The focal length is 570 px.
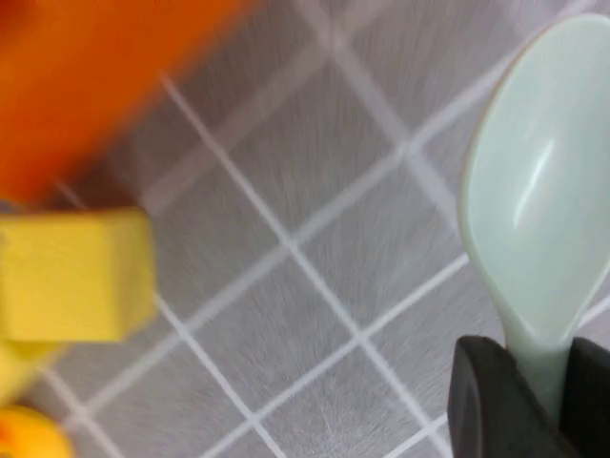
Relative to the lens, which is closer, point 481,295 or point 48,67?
point 48,67

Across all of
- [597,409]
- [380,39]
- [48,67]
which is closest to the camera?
[597,409]

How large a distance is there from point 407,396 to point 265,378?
0.06 metres

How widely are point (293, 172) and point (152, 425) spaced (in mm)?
116

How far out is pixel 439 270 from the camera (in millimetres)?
215

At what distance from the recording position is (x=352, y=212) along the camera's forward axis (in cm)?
21.6

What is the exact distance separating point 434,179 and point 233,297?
8.8 cm

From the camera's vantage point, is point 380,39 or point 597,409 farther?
point 380,39

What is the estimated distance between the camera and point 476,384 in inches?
3.68

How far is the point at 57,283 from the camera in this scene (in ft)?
0.61

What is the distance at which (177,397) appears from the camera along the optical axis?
0.754ft

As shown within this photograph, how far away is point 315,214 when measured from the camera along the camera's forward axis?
8.53 inches

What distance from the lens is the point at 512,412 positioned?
0.08 m

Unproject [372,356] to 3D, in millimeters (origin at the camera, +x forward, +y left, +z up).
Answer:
(219, -27, -46)

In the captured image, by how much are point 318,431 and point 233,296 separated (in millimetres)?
62

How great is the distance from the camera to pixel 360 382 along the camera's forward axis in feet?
0.72

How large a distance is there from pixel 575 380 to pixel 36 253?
157mm

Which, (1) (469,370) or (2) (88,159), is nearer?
(1) (469,370)

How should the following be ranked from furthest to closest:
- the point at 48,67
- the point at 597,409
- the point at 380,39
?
1. the point at 380,39
2. the point at 48,67
3. the point at 597,409

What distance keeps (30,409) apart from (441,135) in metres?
0.20

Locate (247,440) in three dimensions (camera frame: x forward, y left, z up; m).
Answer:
(0.230, 0.021, -0.081)

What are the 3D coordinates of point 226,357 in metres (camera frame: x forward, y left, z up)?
(0.226, 0.029, -0.047)

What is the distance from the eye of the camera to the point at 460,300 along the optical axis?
215 millimetres
